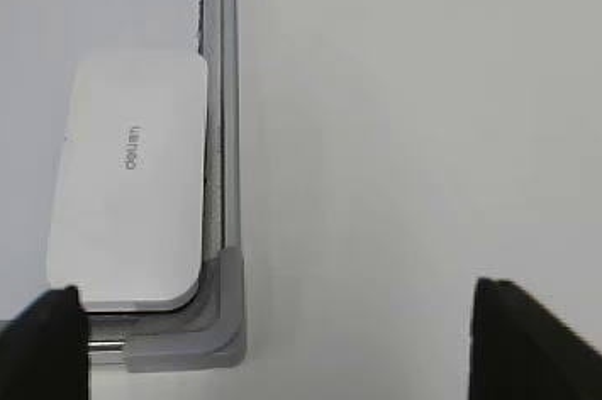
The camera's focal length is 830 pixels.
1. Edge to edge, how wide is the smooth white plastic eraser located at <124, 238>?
around 6.1 cm
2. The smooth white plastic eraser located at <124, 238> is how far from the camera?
around 33.5 cm
